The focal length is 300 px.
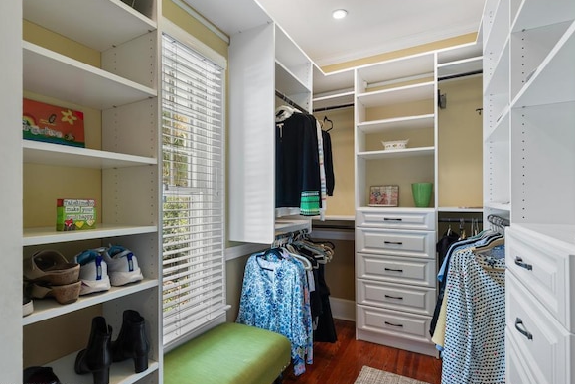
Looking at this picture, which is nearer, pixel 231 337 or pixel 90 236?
pixel 90 236

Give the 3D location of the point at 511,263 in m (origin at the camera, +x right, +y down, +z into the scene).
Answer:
(0.93, 0.30, 1.24)

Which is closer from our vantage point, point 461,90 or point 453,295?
point 453,295

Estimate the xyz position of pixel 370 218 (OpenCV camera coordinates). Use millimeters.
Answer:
(755, 245, 2688)

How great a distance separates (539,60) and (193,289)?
2082 mm

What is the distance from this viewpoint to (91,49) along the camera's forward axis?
1.34 m

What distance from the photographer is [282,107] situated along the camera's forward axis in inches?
93.6

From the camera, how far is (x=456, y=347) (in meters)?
1.61

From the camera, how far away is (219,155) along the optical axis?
2103 millimetres

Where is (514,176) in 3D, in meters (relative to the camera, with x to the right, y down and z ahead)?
(0.91, -0.06, 1.20)

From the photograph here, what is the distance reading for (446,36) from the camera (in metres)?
2.77

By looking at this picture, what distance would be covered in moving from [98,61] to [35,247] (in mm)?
863

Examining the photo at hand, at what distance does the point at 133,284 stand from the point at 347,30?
266 centimetres

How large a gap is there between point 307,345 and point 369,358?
2.59 ft

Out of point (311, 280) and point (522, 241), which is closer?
point (522, 241)

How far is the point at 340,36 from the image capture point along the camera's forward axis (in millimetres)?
2821

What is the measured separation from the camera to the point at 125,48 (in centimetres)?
131

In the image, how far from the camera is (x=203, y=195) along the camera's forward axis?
1.97 meters

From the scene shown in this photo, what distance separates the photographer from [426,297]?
246 cm

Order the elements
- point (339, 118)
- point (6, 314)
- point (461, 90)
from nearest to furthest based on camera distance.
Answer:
point (6, 314)
point (461, 90)
point (339, 118)

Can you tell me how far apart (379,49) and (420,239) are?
1.93 m

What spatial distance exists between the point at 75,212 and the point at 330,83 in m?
2.70

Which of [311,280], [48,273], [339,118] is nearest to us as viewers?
[48,273]
